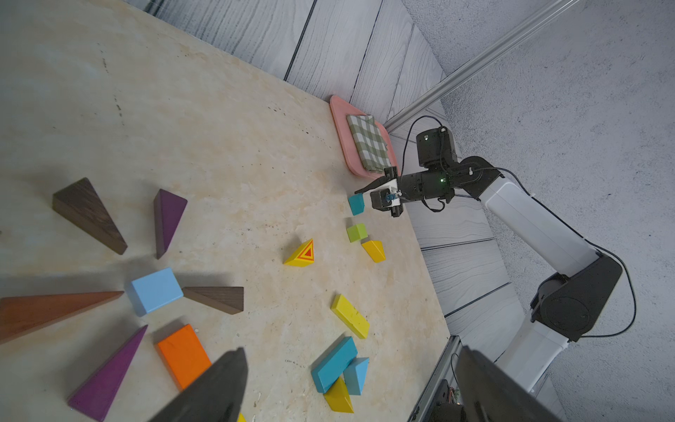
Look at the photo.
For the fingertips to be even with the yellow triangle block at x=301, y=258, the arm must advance 0.232 m.
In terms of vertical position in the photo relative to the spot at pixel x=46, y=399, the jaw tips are further up.
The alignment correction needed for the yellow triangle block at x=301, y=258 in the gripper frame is 0.066 m to the left and 0.116 m down.
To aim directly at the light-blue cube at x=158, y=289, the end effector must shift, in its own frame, down.
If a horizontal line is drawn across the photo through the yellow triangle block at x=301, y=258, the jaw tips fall below it.
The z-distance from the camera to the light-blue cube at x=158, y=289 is 0.213 m.
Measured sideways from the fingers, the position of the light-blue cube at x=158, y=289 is 0.170 m to the left.
